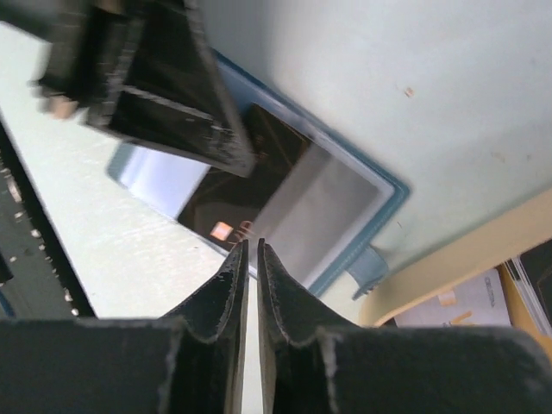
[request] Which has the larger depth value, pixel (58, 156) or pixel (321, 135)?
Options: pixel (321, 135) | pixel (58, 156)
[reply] pixel (58, 156)
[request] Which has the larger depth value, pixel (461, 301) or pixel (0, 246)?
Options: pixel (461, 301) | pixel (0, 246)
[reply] pixel (0, 246)
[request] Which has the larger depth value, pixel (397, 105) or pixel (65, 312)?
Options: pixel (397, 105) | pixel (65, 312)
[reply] pixel (65, 312)
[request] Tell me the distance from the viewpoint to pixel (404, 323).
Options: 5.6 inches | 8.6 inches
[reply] 8.6 inches
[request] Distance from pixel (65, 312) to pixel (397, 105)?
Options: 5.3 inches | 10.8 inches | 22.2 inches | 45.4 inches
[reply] 10.8 inches
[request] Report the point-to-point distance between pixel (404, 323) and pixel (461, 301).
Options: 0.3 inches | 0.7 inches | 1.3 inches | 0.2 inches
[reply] 1.3 inches
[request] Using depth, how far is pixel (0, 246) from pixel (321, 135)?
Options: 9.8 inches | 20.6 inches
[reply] 9.8 inches
